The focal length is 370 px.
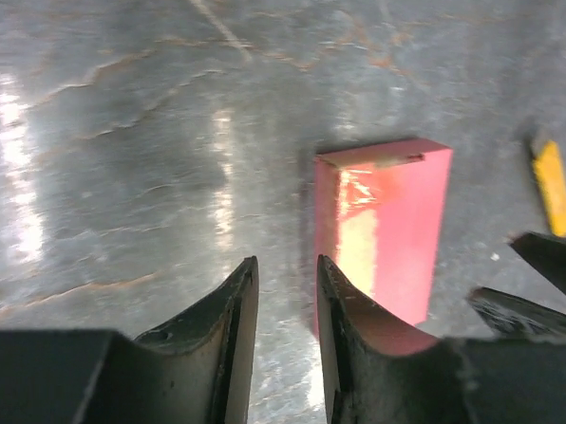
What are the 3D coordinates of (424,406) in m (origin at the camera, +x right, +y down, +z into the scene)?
(0.016, 0.022, 0.041)

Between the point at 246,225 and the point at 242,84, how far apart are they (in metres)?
0.07

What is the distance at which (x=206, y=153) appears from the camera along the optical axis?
18.2cm

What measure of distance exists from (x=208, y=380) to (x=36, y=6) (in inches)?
5.99

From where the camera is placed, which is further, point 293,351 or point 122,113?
point 293,351

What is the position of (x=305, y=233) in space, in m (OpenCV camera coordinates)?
(0.014, 0.013, 0.225)

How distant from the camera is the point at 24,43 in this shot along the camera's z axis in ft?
0.46

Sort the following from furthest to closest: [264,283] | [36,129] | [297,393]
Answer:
[297,393] > [264,283] > [36,129]

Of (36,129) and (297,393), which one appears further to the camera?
(297,393)

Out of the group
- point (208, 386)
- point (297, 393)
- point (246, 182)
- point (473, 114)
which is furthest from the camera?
point (297, 393)

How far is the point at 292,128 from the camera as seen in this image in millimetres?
198

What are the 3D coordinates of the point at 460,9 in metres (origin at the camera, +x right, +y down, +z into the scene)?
(0.105, -0.120, 0.217)

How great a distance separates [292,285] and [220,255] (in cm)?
5.5

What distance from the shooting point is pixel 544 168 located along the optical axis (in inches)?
11.44

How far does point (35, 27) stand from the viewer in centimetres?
13.9

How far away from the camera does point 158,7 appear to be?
0.15 meters

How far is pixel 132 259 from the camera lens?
18.4 centimetres

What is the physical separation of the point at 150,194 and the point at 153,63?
5.9cm

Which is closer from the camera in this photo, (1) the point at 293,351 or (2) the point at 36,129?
(2) the point at 36,129

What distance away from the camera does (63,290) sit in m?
0.17

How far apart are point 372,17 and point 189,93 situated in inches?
4.13

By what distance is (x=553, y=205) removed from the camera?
31.6cm

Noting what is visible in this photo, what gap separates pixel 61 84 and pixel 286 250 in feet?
0.45
